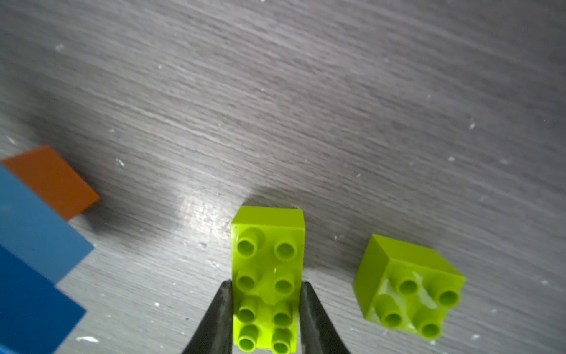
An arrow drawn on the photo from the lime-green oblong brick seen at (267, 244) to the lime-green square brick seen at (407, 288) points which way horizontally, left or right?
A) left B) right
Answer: B
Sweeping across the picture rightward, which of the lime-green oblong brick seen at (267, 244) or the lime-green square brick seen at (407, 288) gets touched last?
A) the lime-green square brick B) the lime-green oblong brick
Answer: A
